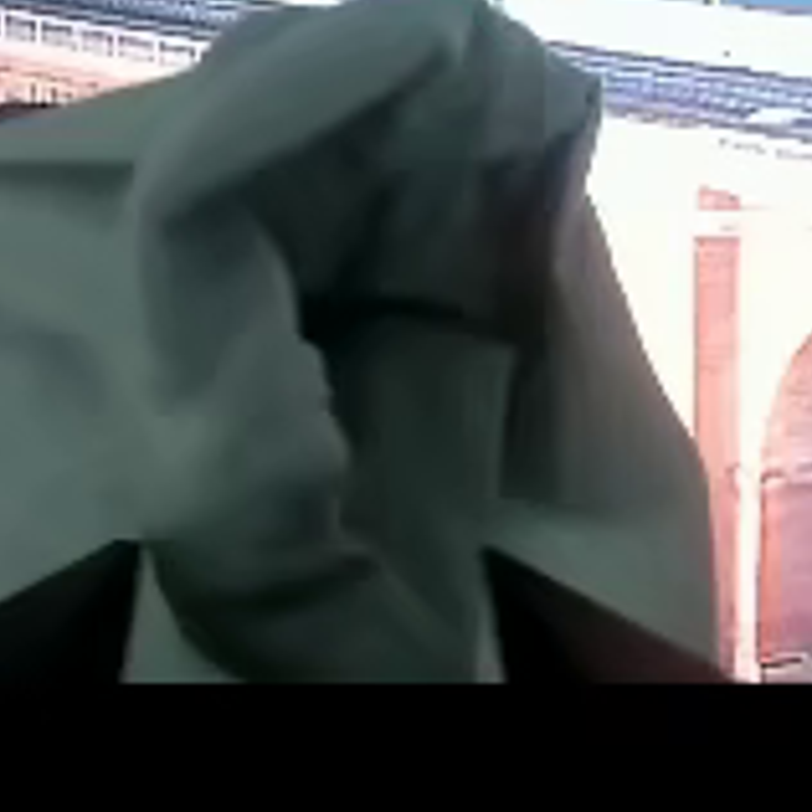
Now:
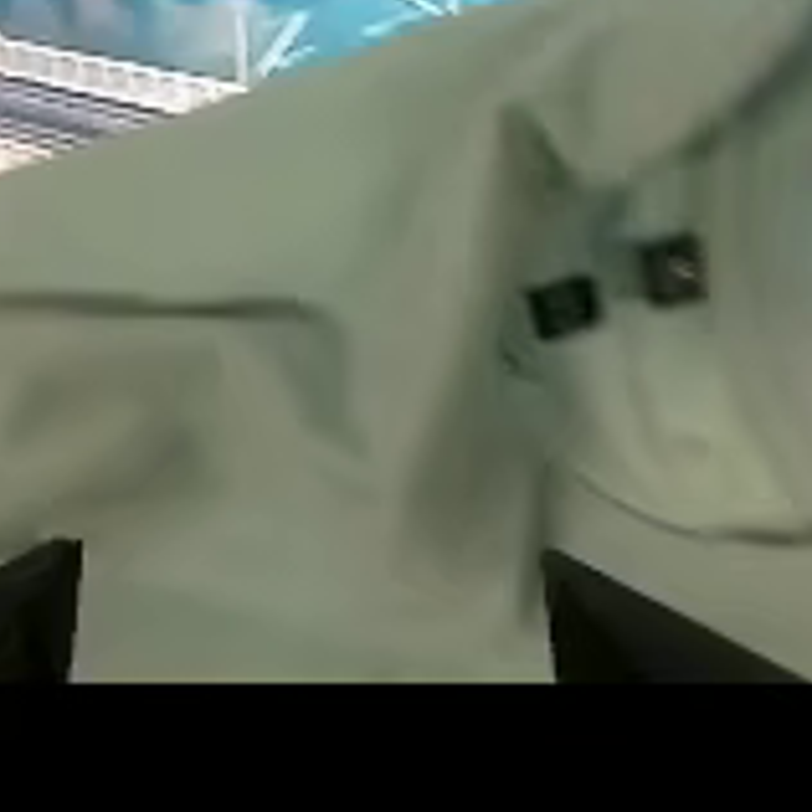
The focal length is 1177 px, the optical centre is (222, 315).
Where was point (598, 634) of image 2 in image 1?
on the gripper
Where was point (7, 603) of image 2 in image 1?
on the gripper
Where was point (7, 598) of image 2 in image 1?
on the gripper
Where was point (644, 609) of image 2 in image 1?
on the gripper
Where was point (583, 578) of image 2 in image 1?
on the gripper
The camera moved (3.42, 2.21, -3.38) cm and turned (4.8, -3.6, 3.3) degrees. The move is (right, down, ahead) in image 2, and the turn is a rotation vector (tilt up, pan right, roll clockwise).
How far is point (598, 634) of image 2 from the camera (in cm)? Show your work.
Same point in image 1: it moves with the camera, so can't triangulate
Estimated depth ≈ 14.0 cm
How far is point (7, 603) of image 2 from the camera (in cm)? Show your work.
Same point in image 1: it moves with the camera, so can't triangulate
Estimated depth ≈ 13.4 cm
